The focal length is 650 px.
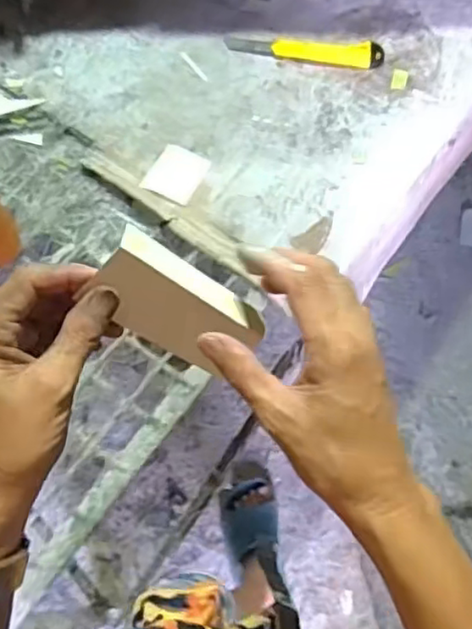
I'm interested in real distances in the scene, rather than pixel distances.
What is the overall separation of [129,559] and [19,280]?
1.14m

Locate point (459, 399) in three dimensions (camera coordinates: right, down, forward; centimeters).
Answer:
(48.2, 18.1, 144.3)

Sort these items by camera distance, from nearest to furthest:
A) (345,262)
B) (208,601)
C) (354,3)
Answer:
(208,601) < (345,262) < (354,3)

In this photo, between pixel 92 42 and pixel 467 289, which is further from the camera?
pixel 467 289

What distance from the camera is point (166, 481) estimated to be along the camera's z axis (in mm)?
1383

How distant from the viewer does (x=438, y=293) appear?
151.0 cm

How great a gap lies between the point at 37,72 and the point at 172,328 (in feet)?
1.87

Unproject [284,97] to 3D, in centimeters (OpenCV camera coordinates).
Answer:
(6.1, -27.4, 80.7)

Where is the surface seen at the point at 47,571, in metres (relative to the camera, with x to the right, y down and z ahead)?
(-0.177, 0.240, 0.623)

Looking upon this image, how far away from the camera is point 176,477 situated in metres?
1.38

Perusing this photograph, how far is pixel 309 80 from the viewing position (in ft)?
2.69

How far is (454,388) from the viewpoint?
1451mm

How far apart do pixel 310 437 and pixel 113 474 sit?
37.1cm

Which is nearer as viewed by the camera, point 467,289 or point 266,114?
point 266,114

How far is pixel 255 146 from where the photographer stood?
78.1 centimetres

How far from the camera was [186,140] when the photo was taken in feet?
2.55

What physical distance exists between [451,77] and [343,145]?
0.600ft

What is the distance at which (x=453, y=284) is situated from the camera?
152.0 cm

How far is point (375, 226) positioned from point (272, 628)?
451mm

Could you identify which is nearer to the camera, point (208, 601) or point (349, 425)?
point (349, 425)

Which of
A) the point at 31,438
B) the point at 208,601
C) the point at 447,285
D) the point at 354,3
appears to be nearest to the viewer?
the point at 31,438

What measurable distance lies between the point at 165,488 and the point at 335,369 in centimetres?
111.9

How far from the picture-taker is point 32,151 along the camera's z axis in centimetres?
76.9
